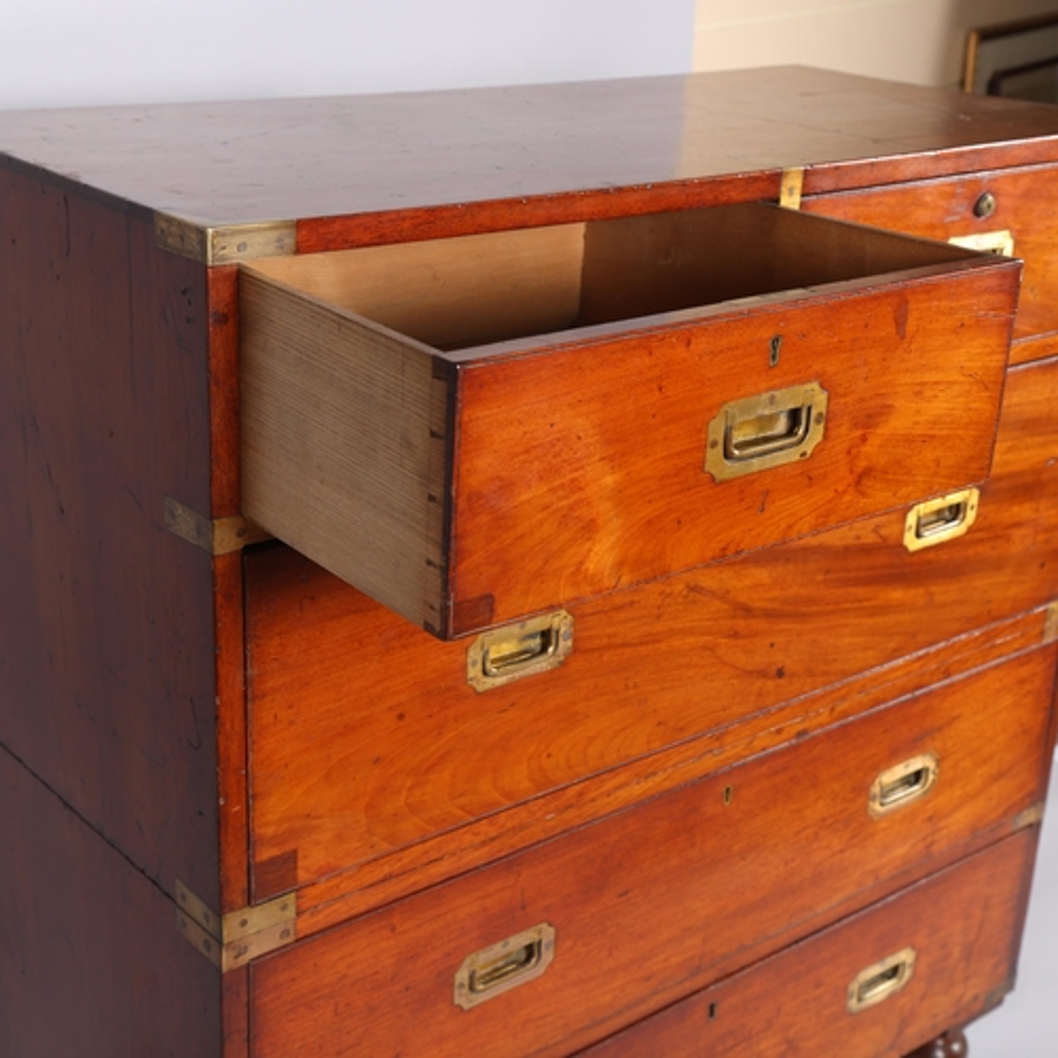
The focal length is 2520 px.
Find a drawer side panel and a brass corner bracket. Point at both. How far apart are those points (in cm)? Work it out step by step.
Drawer side panel: pixel (345, 445), depth ~ 165.3 cm
Brass corner bracket: pixel (225, 240), depth ~ 169.0 cm
Difference across the image ~ 16.2 cm
Depth difference = 169.0 - 165.3 = 3.7 cm
Total distance = sqrt(difference across the image**2 + depth difference**2) = sqrt(16.2**2 + 3.7**2) = 16.6 cm
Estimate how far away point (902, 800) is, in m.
2.424
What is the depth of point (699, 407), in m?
1.691
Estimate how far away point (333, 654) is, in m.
1.845
